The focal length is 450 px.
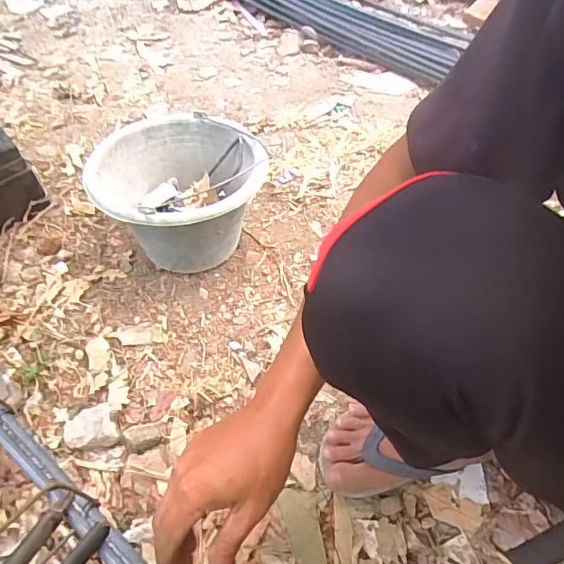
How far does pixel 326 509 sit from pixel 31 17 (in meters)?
1.267

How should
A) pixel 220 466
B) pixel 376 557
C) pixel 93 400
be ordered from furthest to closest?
pixel 93 400 > pixel 376 557 > pixel 220 466

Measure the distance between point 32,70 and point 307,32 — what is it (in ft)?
2.055

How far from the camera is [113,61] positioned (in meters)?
1.013

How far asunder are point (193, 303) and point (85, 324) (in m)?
0.160

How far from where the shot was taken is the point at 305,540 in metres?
0.508

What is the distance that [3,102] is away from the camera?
922 mm

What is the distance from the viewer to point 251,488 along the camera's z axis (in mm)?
341

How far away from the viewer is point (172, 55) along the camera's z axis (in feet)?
3.361

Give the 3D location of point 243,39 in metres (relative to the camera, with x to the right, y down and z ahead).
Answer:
(-0.095, -0.595, 1.109)

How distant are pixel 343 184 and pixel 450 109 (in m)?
0.526

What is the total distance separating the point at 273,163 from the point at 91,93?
16.95 inches

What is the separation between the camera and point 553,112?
0.230 meters

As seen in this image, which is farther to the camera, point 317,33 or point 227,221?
point 317,33

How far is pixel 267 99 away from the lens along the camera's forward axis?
3.169 feet

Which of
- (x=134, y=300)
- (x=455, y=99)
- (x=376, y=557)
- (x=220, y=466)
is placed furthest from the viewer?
(x=134, y=300)

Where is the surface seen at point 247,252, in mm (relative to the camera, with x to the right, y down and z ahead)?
(-56, -48, 739)

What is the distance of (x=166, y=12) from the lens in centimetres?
110.4

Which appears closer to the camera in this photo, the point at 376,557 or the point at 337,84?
the point at 376,557

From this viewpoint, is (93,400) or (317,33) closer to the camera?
(93,400)

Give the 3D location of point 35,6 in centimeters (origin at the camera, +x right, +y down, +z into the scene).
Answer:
(-61.0, -68.1, 112.1)

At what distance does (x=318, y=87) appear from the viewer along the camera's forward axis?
3.336 ft

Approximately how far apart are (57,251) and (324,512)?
568mm
